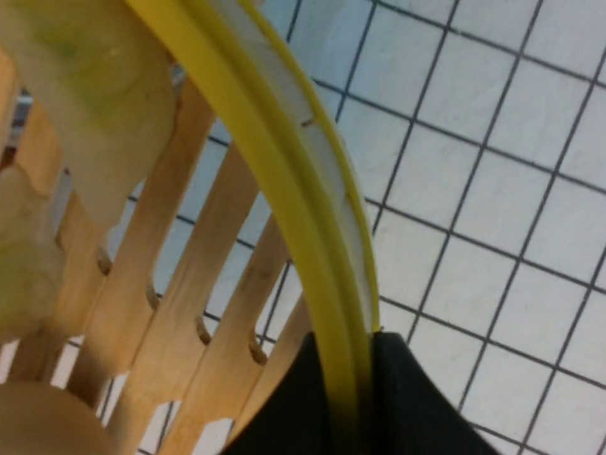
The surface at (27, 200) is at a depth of 143 millimetres.
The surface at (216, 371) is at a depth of 147 millimetres.
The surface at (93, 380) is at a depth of 153 millimetres.
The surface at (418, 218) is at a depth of 299 millimetres.
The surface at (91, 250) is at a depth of 146 millimetres.
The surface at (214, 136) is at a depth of 312 millimetres.
